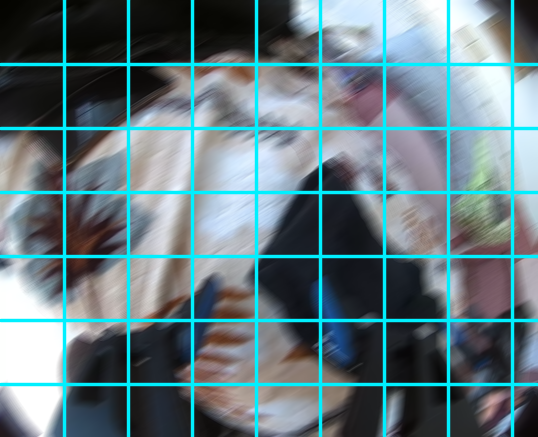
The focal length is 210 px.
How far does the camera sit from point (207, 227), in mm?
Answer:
142
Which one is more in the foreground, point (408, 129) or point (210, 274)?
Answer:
point (210, 274)
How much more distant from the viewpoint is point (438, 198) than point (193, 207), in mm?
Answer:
433
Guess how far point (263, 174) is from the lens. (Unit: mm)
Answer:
186
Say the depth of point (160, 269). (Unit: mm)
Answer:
112
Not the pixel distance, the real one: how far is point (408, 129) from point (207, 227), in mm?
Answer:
685
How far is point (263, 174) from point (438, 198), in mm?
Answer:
751
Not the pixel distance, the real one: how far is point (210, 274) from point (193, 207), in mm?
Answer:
48
